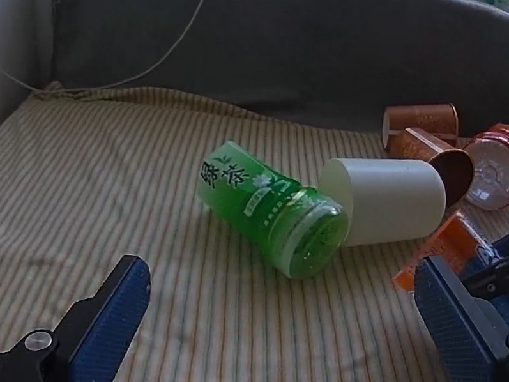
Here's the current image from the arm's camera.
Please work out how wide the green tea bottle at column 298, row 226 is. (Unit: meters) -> about 0.053 m
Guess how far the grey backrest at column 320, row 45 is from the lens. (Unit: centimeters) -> about 51.1 cm
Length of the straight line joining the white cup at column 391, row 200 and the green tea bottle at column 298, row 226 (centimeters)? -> about 8.4 cm
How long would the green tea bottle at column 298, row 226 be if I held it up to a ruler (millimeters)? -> about 126 mm
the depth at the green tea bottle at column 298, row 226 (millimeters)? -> about 256 mm
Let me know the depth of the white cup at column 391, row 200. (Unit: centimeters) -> about 29.5 cm
